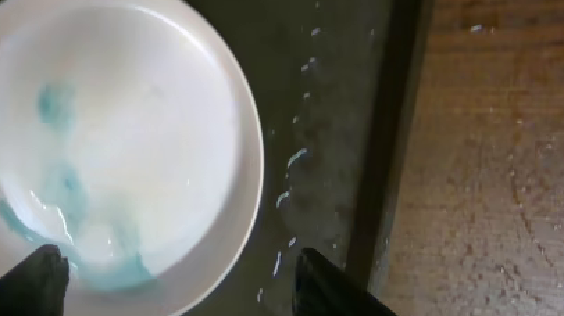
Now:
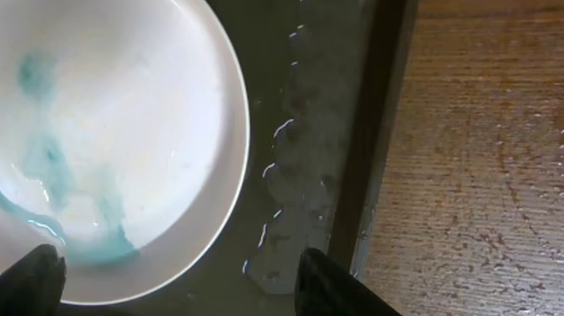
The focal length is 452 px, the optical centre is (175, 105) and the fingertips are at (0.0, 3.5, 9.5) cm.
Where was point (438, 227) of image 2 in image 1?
[452, 258]
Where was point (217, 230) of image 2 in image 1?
[233, 258]
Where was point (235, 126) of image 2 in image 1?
[249, 156]
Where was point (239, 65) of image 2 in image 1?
[253, 97]
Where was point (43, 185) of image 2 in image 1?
[61, 212]
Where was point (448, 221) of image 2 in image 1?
[462, 251]
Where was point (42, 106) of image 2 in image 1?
[60, 135]
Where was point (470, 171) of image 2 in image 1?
[483, 201]
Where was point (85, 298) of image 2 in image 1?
out of view
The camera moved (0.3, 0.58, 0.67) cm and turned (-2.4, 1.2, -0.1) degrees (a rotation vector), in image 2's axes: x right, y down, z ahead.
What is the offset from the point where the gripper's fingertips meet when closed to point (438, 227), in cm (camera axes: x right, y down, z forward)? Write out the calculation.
Same point in image 1: (452, 258)
Lens distortion: small
With the camera's turn undone = (452, 258) rotated by (2.4, -1.2, 0.1) degrees = (435, 236)
Parallax in y = 236 - 227 = 9 px, too small to triangulate
Depth by eye: about 20.0 cm
Right of the camera: about 11.8 cm
Down from the camera: about 5.5 cm
From the fingertips = (right, down, depth) - fingertips = (11.8, 5.5, 20.0) - (0.0, 3.5, 9.5) = (11.8, 2.0, 10.5) cm
Between the fingers? no
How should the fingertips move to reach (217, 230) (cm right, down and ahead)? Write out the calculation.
Same point in image 1: (233, 258)
Lens distortion: small
With the camera's turn undone = (233, 258) rotated by (2.4, -1.2, 0.1) degrees = (222, 237)
Parallax in y = 237 - 230 = 7 px, too small to triangulate
Depth by eye: about 21.4 cm
Right of the camera = (x - centre x) * depth / focal length = (217 - 175) * 21.4 / 452 = 2.0 cm
Down from the camera = (y - centre y) * depth / focal length = (230 - 105) * 21.4 / 452 = 5.9 cm
From the fingertips = (right, down, depth) - fingertips = (2.0, 5.9, 21.4) - (0.0, 3.5, 9.5) = (2.0, 2.4, 11.9) cm
Between the fingers? no
